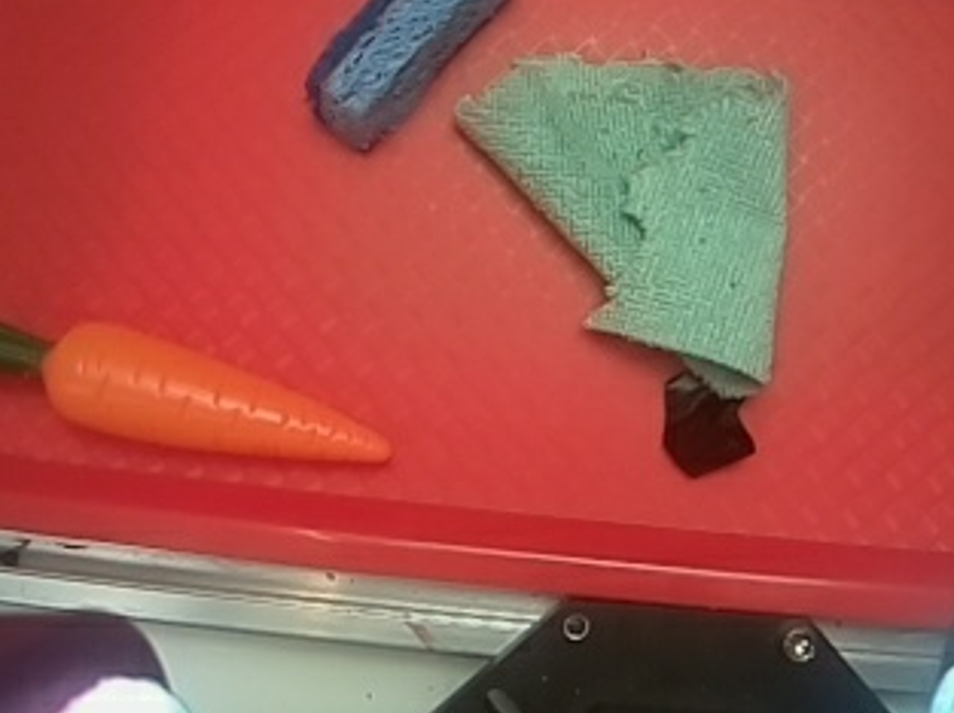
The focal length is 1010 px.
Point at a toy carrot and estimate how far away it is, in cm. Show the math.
Pixel: (199, 394)
Edge pixels: (144, 444), (180, 349)
Apparent size = √((180 − 144)² + (444 − 349)²) = 102 px
Physical size ≈ 2.7 cm
Distance = focal length × physical size / apparent size = 1010 × 2.7 / 102 = 26.7 cm
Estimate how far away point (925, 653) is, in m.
0.27
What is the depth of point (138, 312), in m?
0.29
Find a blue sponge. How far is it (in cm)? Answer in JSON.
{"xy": [412, 25], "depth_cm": 26.8}
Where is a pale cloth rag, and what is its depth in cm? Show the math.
Pixel: (647, 208)
Edge pixels: (611, 333), (631, 63)
Apparent size = √((631 − 611)² + (333 − 63)²) = 271 px
Physical size ≈ 7.9 cm
Distance = focal length × physical size / apparent size = 1010 × 7.9 / 271 = 29.4 cm
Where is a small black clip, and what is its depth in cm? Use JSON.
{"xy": [702, 428], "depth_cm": 27.6}
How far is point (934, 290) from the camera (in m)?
0.28
